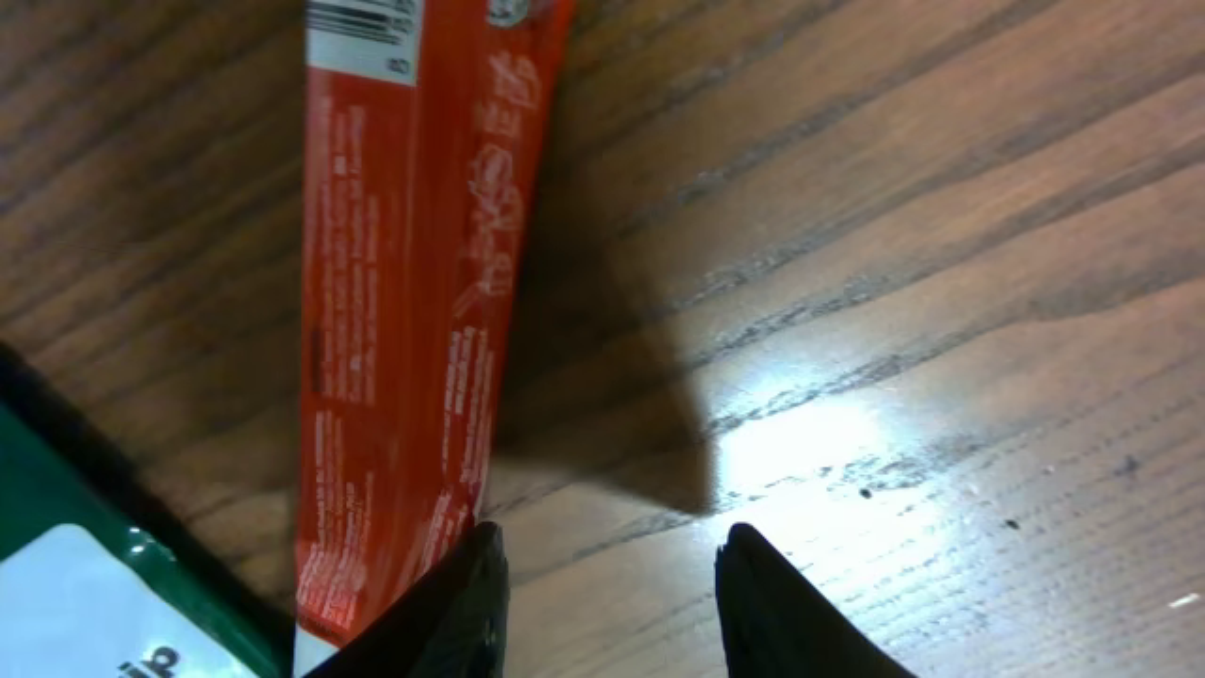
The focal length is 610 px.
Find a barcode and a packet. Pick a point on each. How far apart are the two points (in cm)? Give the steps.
Barcode: pixel (362, 31), depth ~ 7.4 cm
Packet: pixel (433, 72), depth ~ 7.6 cm
Offset in the image plane ~ 0.9 cm
Depth offset = 7.6 - 7.4 = 0.2 cm
Total distance = sqrt(offset in the image plane**2 + depth offset**2) = sqrt(0.9**2 + 0.2**2) = 0.9 cm
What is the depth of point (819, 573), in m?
0.111
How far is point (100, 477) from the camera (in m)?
0.100
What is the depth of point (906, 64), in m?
0.082
